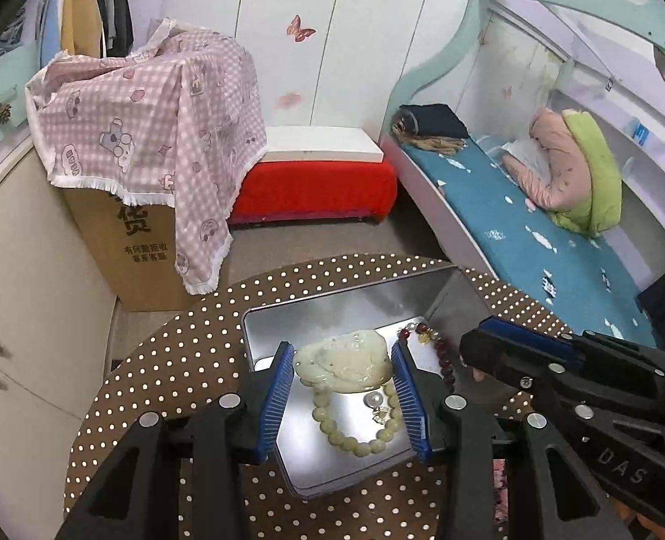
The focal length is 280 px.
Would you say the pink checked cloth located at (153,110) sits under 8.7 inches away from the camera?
No.
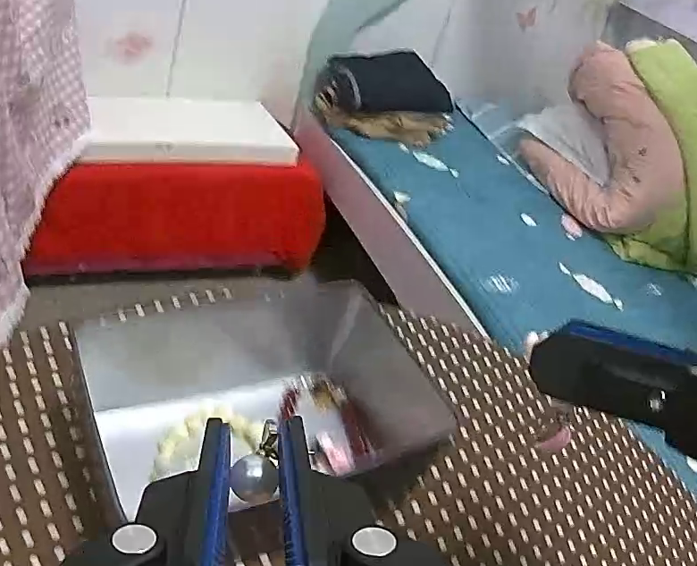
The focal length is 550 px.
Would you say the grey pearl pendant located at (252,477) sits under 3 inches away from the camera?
No.
